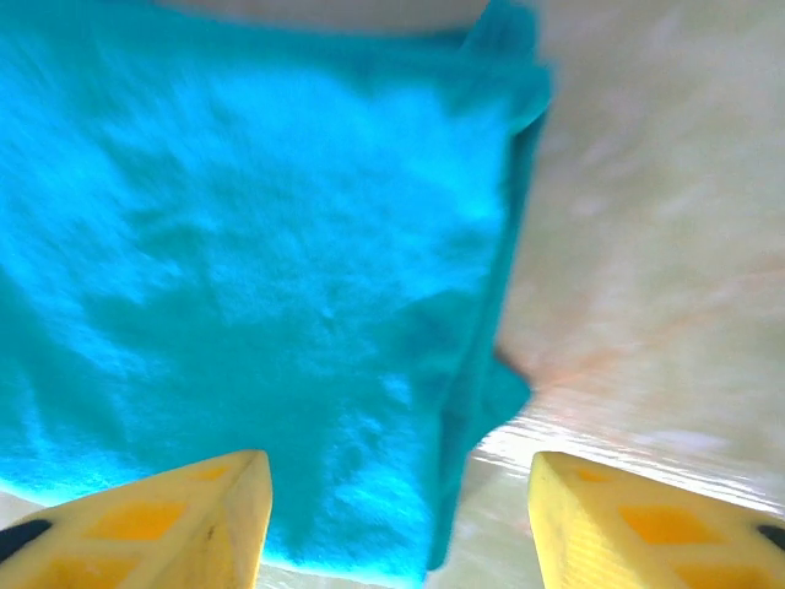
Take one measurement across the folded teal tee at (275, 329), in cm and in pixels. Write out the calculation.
Real span ≈ 17.3 cm
Opposite edges: (275, 28), (275, 561)
Span in the image = 561 − 28 = 533 px
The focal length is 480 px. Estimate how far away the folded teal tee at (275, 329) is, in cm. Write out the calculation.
Distance from the camera = focal length × real span / span in the image = 480 × 17.3 / 533 = 15.6 cm
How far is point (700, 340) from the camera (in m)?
0.15
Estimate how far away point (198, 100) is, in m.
0.13
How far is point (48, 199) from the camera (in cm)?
14.9
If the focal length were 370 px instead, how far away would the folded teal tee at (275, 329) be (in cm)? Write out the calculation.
Distance from the camera = focal length × real span / span in the image = 370 × 17.3 / 533 = 12.0 cm
